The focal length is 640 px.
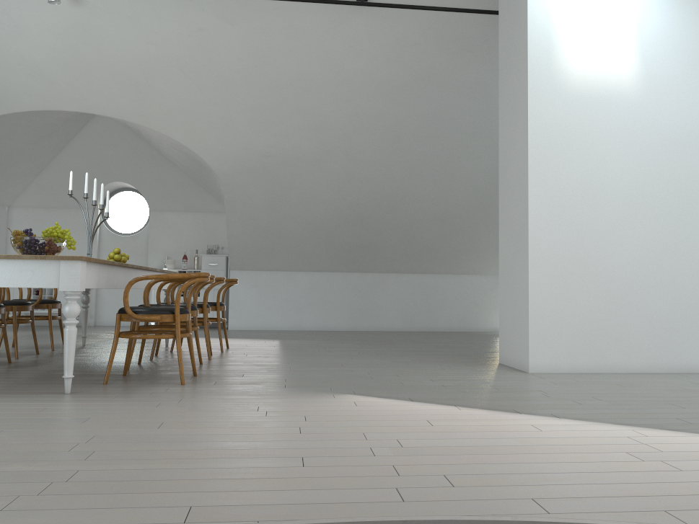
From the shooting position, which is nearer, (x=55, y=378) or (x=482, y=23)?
(x=55, y=378)

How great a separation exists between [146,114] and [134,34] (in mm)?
1059

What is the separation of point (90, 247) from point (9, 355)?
1058 millimetres

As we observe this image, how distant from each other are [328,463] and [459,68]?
5.83 m

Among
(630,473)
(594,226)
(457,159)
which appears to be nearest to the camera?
(630,473)

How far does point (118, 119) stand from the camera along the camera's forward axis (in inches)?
297

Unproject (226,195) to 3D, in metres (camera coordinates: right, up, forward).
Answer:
(-1.65, 0.89, 8.58)

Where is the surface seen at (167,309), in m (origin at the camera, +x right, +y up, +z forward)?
(-1.19, -0.31, 4.20)

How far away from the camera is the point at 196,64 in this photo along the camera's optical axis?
22.9 feet

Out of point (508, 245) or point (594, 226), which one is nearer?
point (594, 226)

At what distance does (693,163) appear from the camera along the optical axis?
5226 millimetres

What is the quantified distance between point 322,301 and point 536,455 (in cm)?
759

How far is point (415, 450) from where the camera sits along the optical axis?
251cm

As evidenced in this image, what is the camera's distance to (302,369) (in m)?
5.04

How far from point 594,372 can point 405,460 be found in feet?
10.5

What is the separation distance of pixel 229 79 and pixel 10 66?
7.63 ft

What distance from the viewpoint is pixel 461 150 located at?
8.14 m

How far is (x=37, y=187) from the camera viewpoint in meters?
9.99

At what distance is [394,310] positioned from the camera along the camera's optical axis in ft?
33.0

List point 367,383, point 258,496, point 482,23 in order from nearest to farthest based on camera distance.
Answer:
point 258,496, point 367,383, point 482,23

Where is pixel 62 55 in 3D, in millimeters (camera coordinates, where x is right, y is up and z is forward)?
(-3075, 2210, 6833)

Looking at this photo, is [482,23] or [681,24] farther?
[482,23]

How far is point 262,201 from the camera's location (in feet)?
28.5
